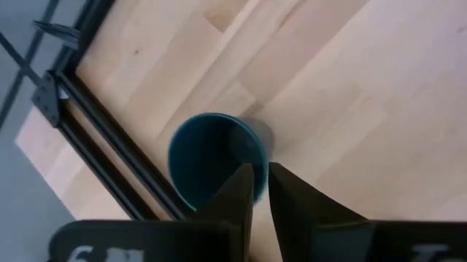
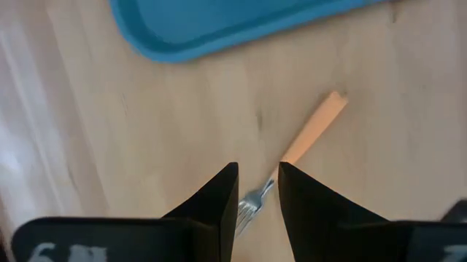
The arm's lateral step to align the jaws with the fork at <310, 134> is 6.8 centimeters to the right.
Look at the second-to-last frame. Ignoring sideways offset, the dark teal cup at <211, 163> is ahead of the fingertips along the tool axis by 11.1 centimeters.
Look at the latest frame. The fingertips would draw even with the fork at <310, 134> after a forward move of 13.7 centimeters.
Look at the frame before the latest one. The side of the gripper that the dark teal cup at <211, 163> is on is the left.
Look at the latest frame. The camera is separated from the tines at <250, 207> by 27.5 centimeters.
